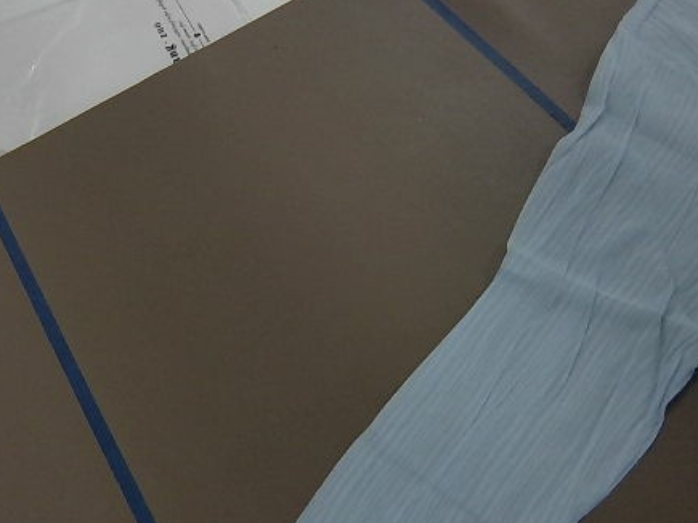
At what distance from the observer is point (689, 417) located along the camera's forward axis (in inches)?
18.44

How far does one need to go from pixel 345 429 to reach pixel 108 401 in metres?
0.160

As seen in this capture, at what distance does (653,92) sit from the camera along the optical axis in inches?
22.99

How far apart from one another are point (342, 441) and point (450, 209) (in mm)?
186

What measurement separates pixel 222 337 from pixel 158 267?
78mm

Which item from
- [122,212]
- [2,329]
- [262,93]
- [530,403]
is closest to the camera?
[530,403]

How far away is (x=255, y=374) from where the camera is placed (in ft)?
1.620

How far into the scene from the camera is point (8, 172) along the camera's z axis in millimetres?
587

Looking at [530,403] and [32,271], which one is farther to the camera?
[32,271]

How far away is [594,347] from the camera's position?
0.490m

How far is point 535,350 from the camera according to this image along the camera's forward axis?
49.1 cm

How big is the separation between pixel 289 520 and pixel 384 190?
0.245 meters

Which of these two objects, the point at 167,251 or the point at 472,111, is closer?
the point at 167,251

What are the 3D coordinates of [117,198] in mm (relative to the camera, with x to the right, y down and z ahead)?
(-180, -49, 569)

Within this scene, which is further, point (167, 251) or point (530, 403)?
point (167, 251)

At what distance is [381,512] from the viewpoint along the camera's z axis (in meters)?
0.447

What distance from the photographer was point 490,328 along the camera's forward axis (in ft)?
1.644

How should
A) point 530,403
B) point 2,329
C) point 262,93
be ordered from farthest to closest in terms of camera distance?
point 262,93
point 2,329
point 530,403

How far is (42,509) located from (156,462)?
7.7 cm

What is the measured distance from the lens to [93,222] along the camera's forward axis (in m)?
0.559

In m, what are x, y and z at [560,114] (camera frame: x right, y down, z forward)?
(0.159, -0.111, 0.581)

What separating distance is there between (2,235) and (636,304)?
46.0cm

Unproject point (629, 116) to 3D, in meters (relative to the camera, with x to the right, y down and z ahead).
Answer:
(0.207, -0.108, 0.573)
